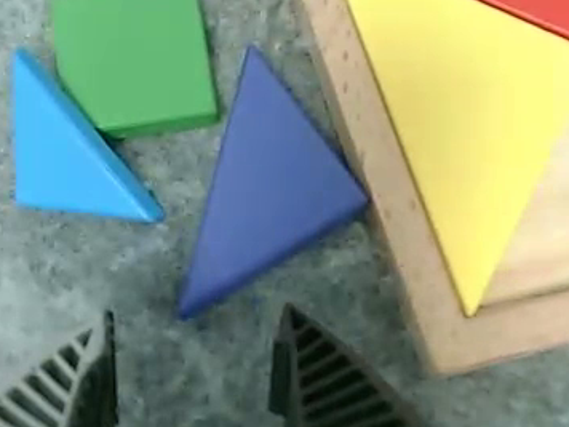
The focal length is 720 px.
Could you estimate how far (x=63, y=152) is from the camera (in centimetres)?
15.6

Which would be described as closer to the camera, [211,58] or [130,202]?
[130,202]

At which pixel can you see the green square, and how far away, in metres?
(135,53), 0.169 metres

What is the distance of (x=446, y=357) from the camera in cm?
15.1

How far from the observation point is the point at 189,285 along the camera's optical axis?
0.153 metres

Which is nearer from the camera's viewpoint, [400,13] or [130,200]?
[130,200]

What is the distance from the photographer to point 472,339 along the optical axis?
15.2cm

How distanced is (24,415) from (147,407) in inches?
1.99

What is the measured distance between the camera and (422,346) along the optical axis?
154 millimetres

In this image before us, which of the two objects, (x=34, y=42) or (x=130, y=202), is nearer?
(x=130, y=202)

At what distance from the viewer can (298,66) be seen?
0.179 m

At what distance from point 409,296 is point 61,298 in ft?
0.249

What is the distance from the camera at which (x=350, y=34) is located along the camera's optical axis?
0.175 m

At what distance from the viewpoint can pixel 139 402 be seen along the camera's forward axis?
149mm

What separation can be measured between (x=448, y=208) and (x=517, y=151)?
20mm

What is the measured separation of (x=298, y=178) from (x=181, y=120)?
31 mm

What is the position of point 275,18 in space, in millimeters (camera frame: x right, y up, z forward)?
(-2, 48, 183)

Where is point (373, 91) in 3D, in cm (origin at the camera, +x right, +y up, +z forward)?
(2.0, 2.8, 17.0)
